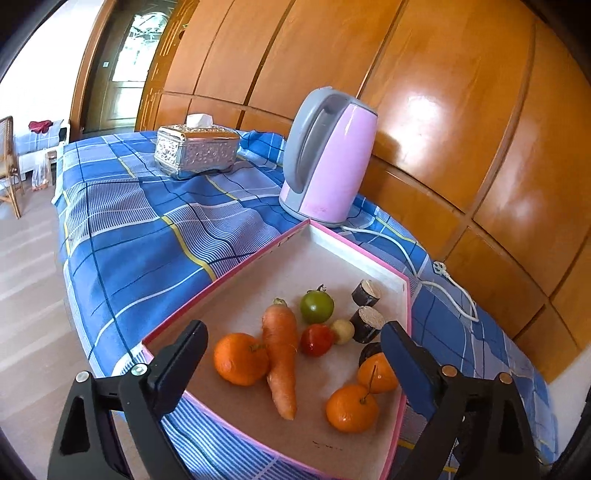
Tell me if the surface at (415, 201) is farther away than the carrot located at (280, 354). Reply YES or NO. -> YES
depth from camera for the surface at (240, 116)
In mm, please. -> 691
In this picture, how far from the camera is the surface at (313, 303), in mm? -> 214
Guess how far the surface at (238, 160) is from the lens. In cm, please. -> 56.8
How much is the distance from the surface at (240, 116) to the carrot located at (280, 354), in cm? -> 80.8
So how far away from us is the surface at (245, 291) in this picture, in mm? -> 227
